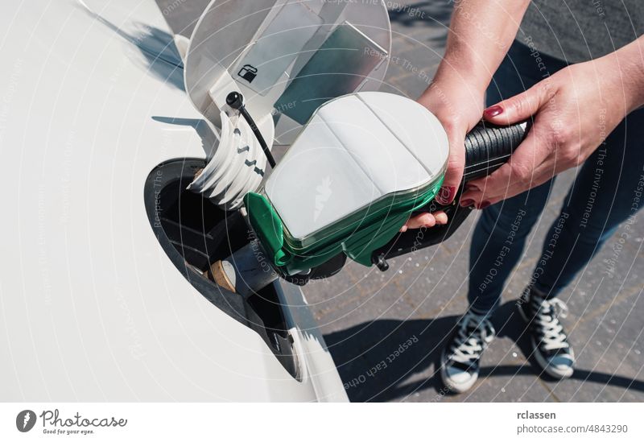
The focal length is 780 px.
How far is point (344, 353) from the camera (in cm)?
173.0
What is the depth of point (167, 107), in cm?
119.9
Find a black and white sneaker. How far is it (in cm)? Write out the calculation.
Position in the image: (547, 332)
Endpoints: (532, 288), (563, 377)
Size in the image = √((563 − 532)² + (377 − 288)²) = 94 px
Physical size ≈ 22.0 cm
Depth = focal length × physical size ÷ size in the image = 780 × 22.0 ÷ 94 = 182.6 cm
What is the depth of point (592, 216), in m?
1.61
